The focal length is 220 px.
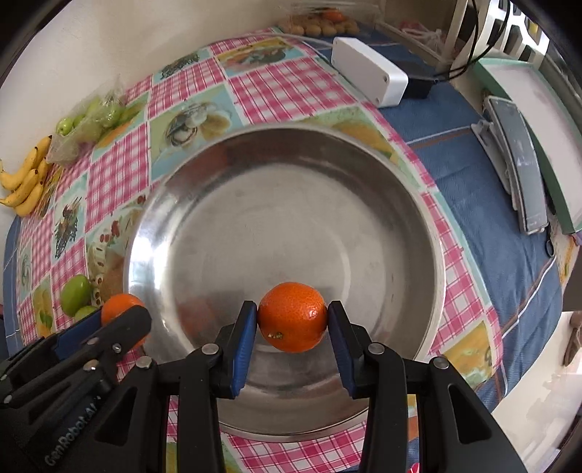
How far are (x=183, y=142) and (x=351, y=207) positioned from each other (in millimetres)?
192

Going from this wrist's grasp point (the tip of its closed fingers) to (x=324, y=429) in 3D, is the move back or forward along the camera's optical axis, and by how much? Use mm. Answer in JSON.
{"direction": "back", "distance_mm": 24}

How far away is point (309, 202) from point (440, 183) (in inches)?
5.14

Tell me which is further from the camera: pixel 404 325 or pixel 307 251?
pixel 307 251

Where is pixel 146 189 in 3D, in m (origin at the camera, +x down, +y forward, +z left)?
(-0.065, 0.196, 0.152)

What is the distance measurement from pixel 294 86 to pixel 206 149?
146 mm

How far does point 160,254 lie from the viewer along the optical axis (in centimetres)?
16.6

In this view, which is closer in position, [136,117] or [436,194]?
[436,194]

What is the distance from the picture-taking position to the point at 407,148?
0.181 m

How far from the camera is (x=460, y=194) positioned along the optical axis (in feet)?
0.547

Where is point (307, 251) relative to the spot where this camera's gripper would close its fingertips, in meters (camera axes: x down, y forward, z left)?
(-0.036, 0.038, -0.012)

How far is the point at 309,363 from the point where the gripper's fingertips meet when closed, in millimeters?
51

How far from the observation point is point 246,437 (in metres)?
0.107

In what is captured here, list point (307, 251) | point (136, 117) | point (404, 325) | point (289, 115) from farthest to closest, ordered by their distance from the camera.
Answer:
point (136, 117)
point (289, 115)
point (307, 251)
point (404, 325)

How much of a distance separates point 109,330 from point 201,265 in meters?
0.099

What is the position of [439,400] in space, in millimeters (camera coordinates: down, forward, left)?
(49, 48, -48)

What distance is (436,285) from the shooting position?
0.120 meters

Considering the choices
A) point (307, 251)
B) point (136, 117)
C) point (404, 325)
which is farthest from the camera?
point (136, 117)

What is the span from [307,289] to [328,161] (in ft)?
0.351

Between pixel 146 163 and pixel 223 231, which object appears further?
pixel 146 163

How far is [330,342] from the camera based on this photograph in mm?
149

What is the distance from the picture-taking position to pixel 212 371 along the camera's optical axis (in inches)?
2.72

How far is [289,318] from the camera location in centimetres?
11.1

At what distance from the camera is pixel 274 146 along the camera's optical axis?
17.1cm

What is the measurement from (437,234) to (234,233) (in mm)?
153

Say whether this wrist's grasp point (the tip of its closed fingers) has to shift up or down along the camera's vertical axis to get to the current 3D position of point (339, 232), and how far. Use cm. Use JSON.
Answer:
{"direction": "up", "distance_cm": 5.0}

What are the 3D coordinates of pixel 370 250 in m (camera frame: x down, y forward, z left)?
(0.000, 0.161, -0.061)
